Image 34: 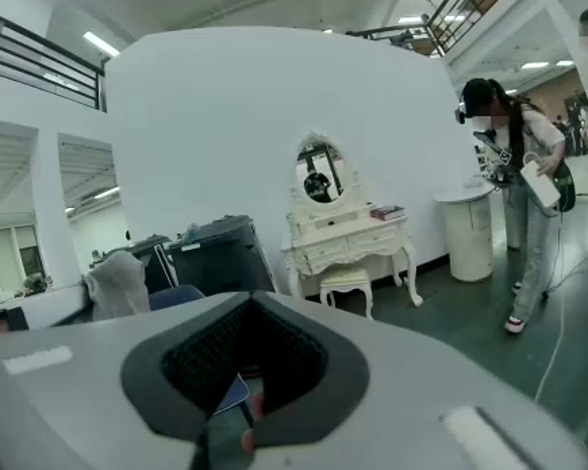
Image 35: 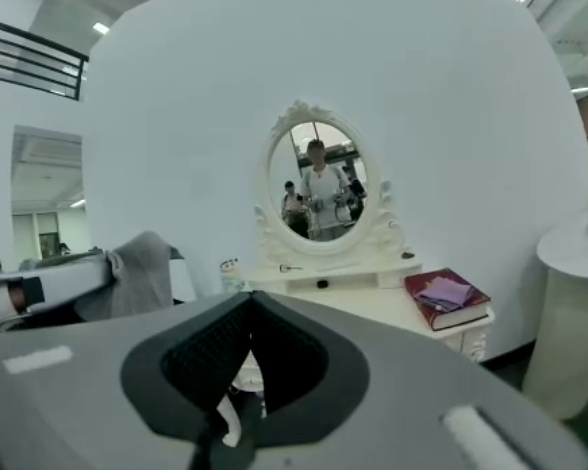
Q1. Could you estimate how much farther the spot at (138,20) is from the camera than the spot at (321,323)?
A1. 2.7 feet.

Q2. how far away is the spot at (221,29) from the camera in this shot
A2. 2.7 feet.

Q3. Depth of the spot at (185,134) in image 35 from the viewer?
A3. 3.2 feet.

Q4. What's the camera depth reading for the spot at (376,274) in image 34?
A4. 6.6 feet.

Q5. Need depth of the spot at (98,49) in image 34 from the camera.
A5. 4.6 feet.

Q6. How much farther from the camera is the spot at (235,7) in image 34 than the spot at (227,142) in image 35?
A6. 5.3 feet.

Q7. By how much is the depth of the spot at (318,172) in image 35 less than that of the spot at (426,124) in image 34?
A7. 2.7 feet.

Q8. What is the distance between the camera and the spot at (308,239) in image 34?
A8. 5.1 feet.

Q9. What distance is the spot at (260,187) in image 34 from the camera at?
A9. 5.9 feet.

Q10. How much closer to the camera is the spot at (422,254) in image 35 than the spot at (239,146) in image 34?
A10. 2.9 feet.

